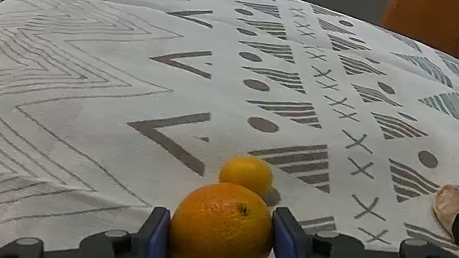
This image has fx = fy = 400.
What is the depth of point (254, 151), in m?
0.220
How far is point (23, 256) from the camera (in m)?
0.084
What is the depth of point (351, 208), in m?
0.213
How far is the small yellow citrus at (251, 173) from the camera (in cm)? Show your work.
True span ~ 2.5 cm
Opposite edges: (223, 164), (272, 181)
Span in pixels = sqrt((272 - 223)**2 + (181 - 164)**2) = 52 px
Depth = focal length * true span / span in pixels = 400 * 2.5 / 52 = 19.2 cm
